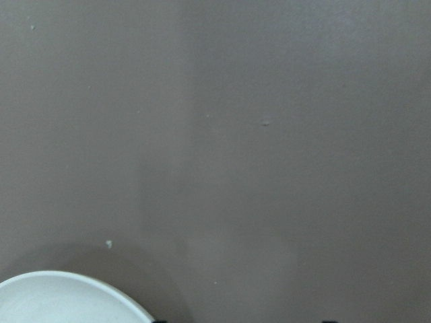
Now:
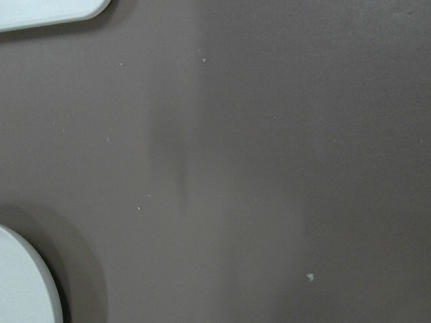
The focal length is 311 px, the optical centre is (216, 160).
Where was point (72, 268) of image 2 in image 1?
out of view
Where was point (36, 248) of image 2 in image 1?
out of view
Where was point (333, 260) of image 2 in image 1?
[129, 227]
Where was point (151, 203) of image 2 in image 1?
out of view
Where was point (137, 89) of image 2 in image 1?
out of view
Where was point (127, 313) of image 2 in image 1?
out of view
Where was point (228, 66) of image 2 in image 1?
[53, 34]
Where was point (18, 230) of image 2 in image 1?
out of view
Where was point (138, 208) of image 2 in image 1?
out of view
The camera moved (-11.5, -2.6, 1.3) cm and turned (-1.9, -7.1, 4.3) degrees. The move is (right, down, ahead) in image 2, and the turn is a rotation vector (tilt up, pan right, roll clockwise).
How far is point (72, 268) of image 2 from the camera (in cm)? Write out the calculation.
Same point in image 1: out of view, so can't triangulate
Depth by eye ≈ 30.4 cm
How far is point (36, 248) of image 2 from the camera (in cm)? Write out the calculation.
Same point in image 1: out of view, so can't triangulate
Depth by eye ≈ 32.0 cm
